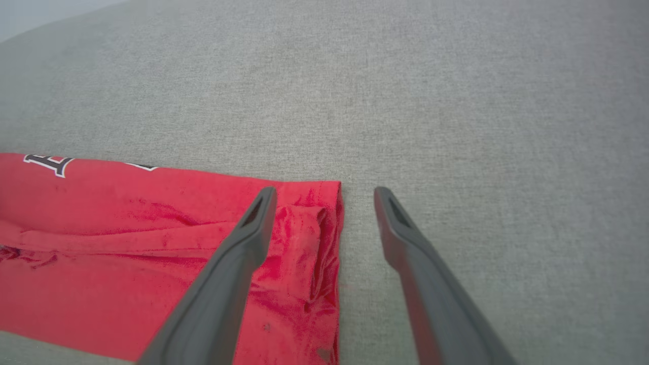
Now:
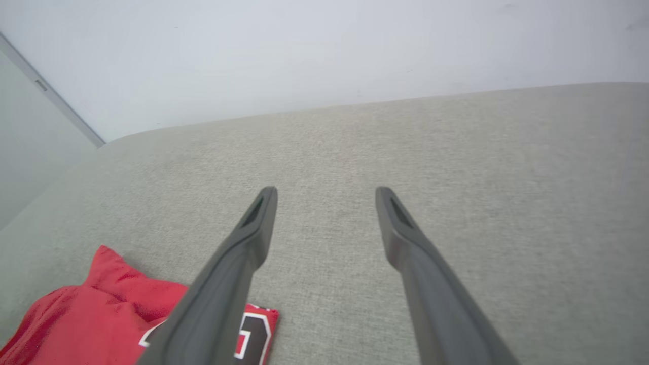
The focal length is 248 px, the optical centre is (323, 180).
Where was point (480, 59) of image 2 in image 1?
out of view
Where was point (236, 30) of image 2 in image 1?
out of view
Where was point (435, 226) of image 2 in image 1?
[340, 69]
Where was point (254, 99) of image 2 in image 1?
out of view
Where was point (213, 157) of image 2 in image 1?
[118, 37]
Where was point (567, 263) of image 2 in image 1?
[447, 87]
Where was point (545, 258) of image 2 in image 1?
[429, 85]
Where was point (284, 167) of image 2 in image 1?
[196, 34]
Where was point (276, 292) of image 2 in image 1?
[191, 141]
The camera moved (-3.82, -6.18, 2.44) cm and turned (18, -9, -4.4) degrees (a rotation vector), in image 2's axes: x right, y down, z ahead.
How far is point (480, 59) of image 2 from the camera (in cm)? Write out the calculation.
Same point in image 1: out of view, so can't triangulate
Estimated depth ~ 45.4 cm
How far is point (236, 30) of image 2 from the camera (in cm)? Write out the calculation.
Same point in image 1: out of view, so can't triangulate
Estimated depth ~ 52.5 cm
